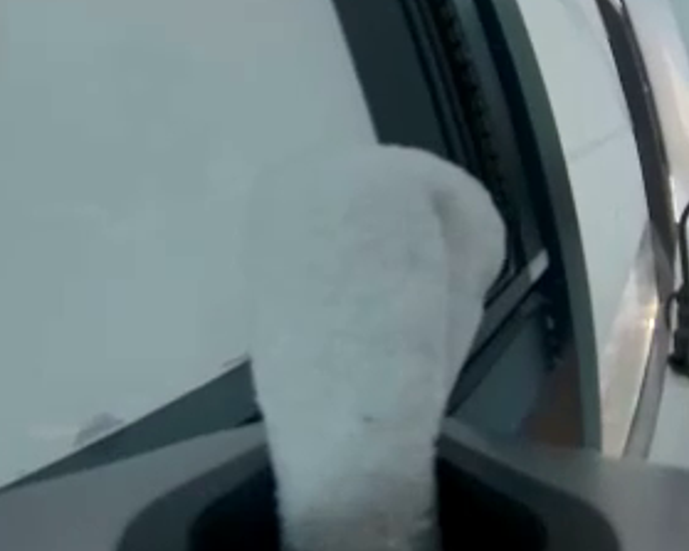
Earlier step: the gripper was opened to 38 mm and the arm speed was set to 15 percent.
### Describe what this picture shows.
A fuzzy white item, possibly a sock or cloth, stands up between dark gripper parts in front of a pale surface with dark, frame-like edges.

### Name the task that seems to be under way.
Apparently handling a soft white item

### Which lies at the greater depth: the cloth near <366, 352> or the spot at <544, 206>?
spot at <544, 206>

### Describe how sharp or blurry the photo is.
Soft and somewhat blurry

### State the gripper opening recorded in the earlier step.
38 mm

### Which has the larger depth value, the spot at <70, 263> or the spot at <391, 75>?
spot at <391, 75>

